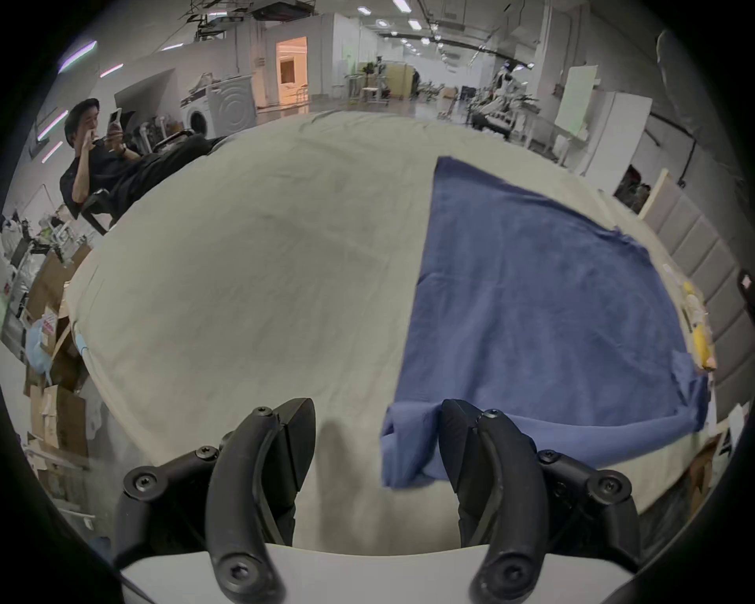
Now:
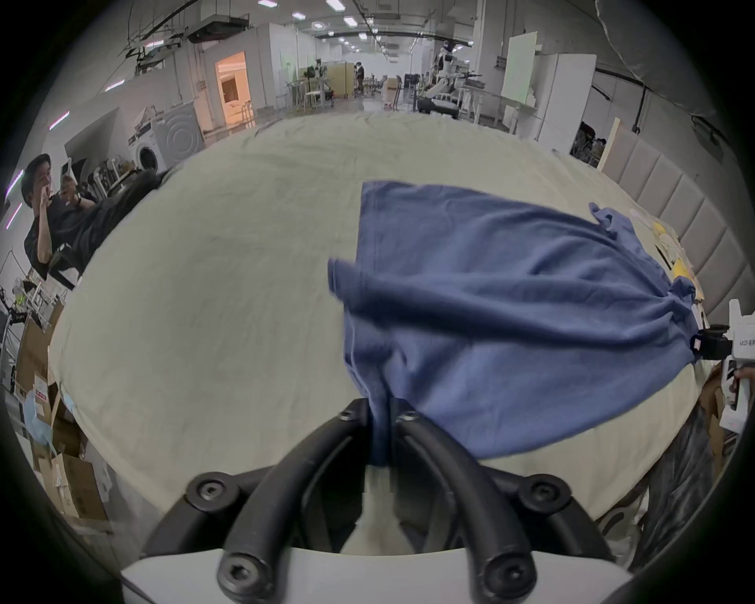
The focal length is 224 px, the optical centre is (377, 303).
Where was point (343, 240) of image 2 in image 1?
[400, 247]
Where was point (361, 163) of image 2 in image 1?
[419, 172]
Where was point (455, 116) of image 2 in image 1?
[507, 136]
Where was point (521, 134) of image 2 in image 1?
[569, 166]
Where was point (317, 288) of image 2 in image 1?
[372, 288]
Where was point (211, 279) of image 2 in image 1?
[262, 257]
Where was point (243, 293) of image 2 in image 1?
[295, 278]
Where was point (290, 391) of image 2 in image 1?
[331, 382]
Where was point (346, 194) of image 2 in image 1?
[404, 201]
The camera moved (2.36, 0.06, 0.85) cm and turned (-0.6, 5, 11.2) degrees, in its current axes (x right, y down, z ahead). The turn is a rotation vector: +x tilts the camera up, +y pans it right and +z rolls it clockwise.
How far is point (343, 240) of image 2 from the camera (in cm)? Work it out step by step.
Same point in image 1: (400, 247)
Lens distortion: small
With the camera's turn undone = (400, 247) rotated by (0.6, -5, -11.2) degrees = (369, 243)
Disparity in x = 369 - 343 = 26 px
Pixels from centre = 369 - 377 = -8 px
Depth = (focal length * move right - pixels from centre * move ahead) / disparity = (224 * 2.36 - (-8) * 0.85) / 26 = (528.64 - (-6.8)) / 26 = 535.44 / 26 = 20.6 cm
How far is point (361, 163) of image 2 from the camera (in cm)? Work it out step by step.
Same point in image 1: (419, 172)
Lens distortion: too large to triangulate
Estimated depth ~ 31.3 cm
